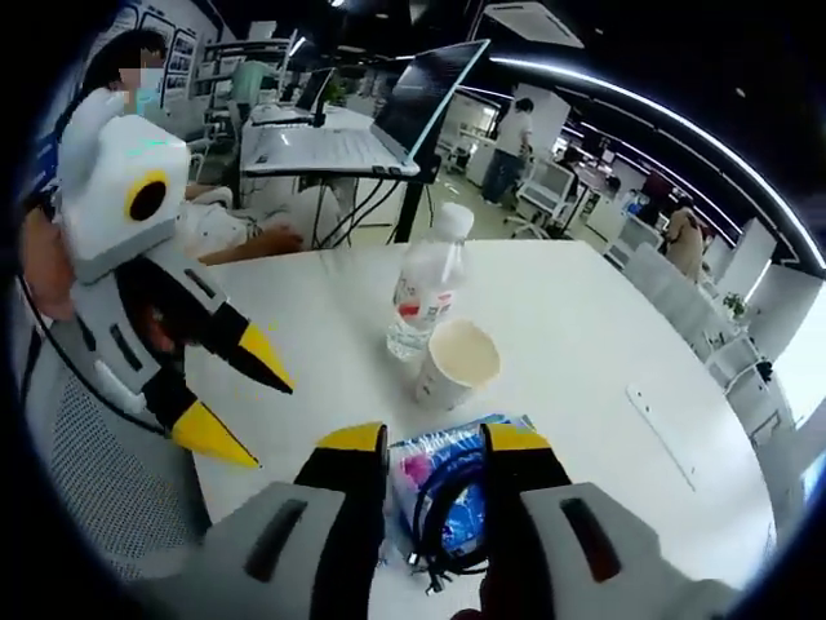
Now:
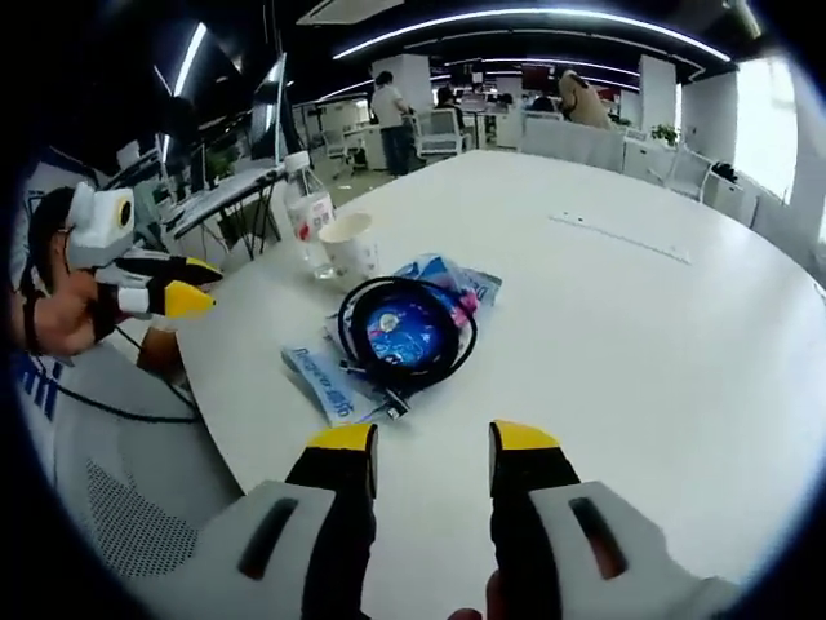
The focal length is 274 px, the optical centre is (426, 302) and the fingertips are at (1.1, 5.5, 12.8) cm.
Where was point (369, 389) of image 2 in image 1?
[409, 549]
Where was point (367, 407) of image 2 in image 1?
[401, 571]
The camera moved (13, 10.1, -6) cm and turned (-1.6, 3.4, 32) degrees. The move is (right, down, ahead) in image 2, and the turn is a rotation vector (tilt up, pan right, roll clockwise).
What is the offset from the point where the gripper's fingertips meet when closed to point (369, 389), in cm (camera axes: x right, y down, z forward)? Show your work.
Same point in image 1: (409, 549)
Lens distortion: too large to triangulate
Estimated depth ≈ 21.4 cm
Right of the camera ≈ -4.7 cm
Down from the camera ≈ 7.2 cm
Offset = (right, down, depth) − fingertips = (-4.7, 7.2, 21.4) − (1.1, 5.5, 12.8) = (-5.8, 1.7, 8.6) cm
Is that point where the fingertips would close? no
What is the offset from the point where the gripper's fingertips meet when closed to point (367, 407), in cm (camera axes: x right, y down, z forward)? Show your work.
Same point in image 1: (401, 571)
Lens distortion: too large to triangulate
Estimated depth ≈ 20.0 cm
Right of the camera ≈ -4.7 cm
Down from the camera ≈ 8.3 cm
Offset = (right, down, depth) − fingertips = (-4.7, 8.3, 20.0) − (1.1, 5.5, 12.8) = (-5.8, 2.8, 7.2) cm
Is that point where the fingertips would close? no
